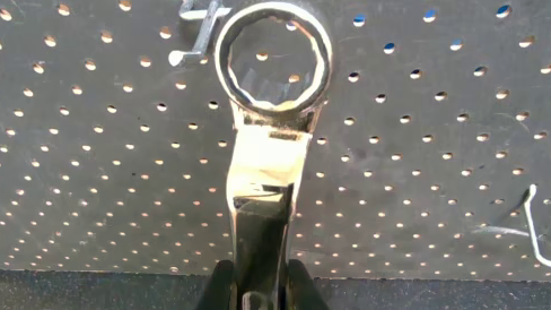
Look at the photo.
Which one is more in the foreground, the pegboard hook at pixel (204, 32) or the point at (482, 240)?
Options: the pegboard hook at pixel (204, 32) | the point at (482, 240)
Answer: the pegboard hook at pixel (204, 32)
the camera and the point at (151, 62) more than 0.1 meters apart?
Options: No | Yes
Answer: Yes
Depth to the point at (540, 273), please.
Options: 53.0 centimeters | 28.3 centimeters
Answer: 28.3 centimeters
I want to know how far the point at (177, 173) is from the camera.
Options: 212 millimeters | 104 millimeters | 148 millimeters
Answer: 212 millimeters
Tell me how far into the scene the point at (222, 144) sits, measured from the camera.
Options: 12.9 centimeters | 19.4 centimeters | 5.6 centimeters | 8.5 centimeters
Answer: 19.4 centimeters
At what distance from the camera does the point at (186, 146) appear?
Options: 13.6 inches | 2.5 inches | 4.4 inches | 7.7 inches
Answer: 7.7 inches
